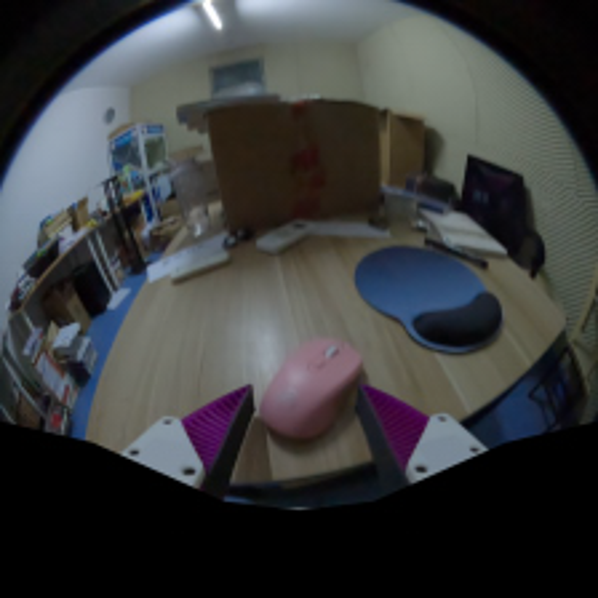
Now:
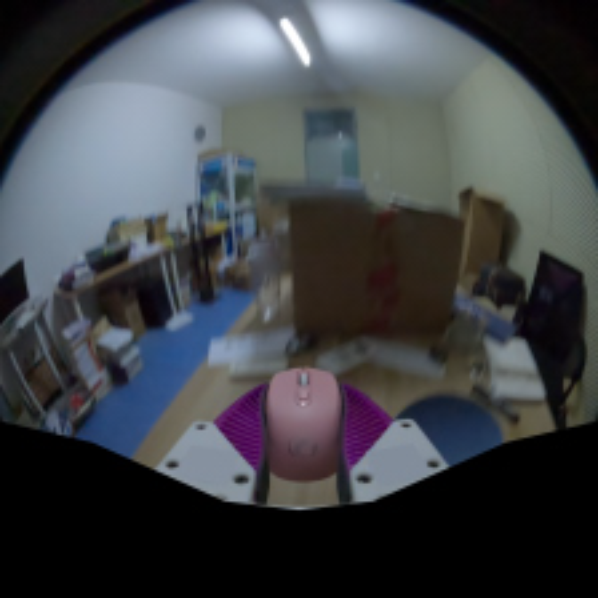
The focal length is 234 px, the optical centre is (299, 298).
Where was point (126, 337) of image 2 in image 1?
[75, 330]
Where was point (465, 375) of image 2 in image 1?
[413, 233]
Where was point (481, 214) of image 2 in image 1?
[400, 132]
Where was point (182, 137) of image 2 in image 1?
[94, 123]
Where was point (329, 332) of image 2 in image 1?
[263, 222]
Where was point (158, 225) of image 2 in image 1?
[80, 210]
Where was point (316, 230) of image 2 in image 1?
[235, 126]
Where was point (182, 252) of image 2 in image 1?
[106, 229]
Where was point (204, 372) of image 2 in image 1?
[146, 289]
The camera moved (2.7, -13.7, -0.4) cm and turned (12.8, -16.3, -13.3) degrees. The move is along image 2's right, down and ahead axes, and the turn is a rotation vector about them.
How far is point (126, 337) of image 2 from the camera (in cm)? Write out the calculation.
In image 1: (75, 330)
Lens distortion: too large to triangulate
Depth by eye ≈ 134.9 cm
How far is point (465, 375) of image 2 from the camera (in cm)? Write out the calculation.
In image 1: (413, 233)
Lens distortion: too large to triangulate
Depth by eye ≈ 38.8 cm
